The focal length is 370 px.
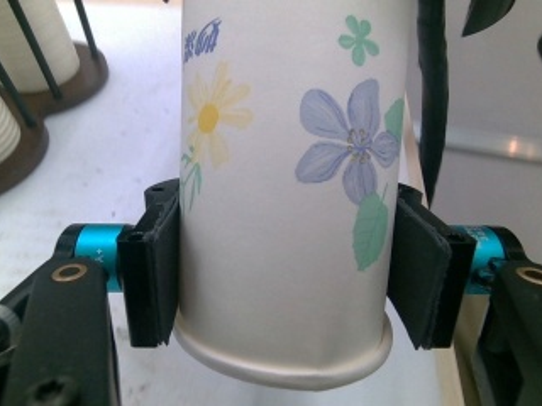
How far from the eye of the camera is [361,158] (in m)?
0.077

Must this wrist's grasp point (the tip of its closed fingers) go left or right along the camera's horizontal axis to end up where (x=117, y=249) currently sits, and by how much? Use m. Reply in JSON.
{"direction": "left", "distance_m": 0.034}

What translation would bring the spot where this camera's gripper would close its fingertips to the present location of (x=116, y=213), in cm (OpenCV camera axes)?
(-10.7, 0.0, 12.8)

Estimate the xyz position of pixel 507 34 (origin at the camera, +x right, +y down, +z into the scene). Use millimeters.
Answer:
(808, -578, 1311)

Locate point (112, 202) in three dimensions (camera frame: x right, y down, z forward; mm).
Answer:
(-110, -1, 248)

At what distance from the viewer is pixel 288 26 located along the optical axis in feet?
0.233

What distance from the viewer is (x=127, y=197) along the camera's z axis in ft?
0.823

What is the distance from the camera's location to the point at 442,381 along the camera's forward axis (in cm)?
18.7

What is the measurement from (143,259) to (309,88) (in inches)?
1.91

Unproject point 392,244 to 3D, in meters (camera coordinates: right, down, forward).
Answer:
(0.030, 0.011, 0.095)

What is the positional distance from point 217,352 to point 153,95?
0.292m

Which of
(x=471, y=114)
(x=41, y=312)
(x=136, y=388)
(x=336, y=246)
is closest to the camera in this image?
(x=41, y=312)

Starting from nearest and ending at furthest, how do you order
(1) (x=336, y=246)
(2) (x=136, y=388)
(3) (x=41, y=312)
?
(3) (x=41, y=312)
(1) (x=336, y=246)
(2) (x=136, y=388)

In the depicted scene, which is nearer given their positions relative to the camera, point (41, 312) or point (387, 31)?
point (41, 312)

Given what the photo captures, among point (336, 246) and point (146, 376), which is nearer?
point (336, 246)

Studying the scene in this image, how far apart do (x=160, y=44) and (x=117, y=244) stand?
0.360 m

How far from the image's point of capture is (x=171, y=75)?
34.4 centimetres

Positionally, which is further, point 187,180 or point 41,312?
point 187,180

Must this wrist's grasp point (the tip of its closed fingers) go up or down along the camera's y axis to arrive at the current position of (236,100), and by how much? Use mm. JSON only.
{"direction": "up", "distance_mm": 28}

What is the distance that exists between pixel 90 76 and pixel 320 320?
1.085ft

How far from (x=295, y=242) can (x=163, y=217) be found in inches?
1.24

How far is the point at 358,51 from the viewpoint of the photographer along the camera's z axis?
2.90 inches

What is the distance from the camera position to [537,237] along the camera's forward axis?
3.040 ft

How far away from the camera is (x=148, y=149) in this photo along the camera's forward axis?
0.281 meters

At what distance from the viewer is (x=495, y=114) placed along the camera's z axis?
1.191 meters

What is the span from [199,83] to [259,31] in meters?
0.017

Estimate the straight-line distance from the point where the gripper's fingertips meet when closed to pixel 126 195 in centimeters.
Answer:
17.3
